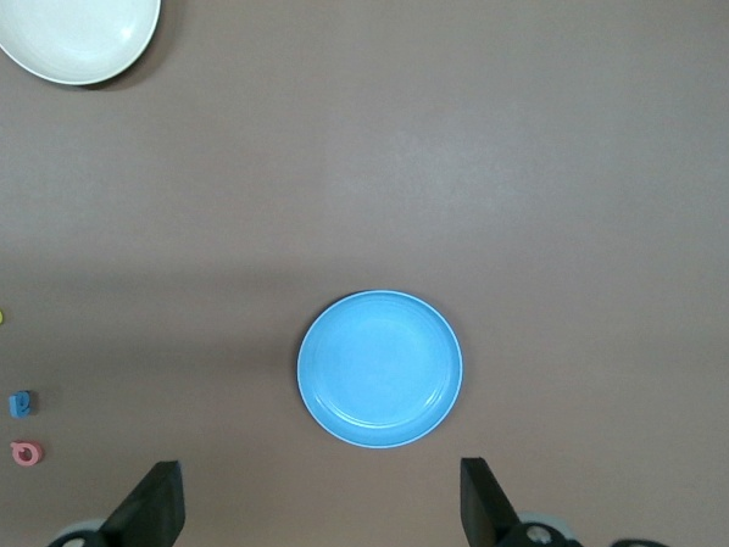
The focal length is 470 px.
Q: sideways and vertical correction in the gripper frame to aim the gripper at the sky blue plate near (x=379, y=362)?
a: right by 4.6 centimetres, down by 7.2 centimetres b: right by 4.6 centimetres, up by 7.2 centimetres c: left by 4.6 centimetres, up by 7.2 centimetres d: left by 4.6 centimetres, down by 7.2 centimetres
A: a
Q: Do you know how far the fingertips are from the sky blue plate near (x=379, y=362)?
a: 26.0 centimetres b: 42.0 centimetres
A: b
